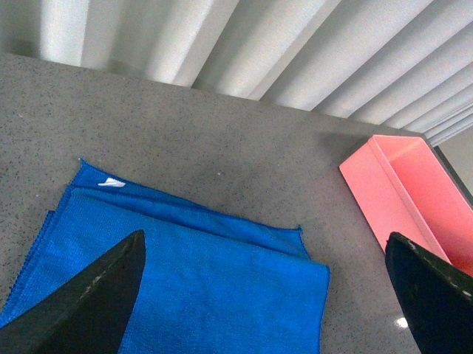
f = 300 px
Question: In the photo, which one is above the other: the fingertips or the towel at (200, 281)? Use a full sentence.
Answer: In the photo, the fingertips are above the towel at (200, 281).

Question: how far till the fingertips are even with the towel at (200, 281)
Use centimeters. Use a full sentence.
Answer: Moving straight along its axis, the tool tip reaches the level of the towel at (200, 281) after 16.2 centimeters.

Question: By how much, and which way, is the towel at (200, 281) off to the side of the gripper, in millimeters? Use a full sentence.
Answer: Laterally, the towel at (200, 281) lies away from the gripper tips by 50 millimeters left.

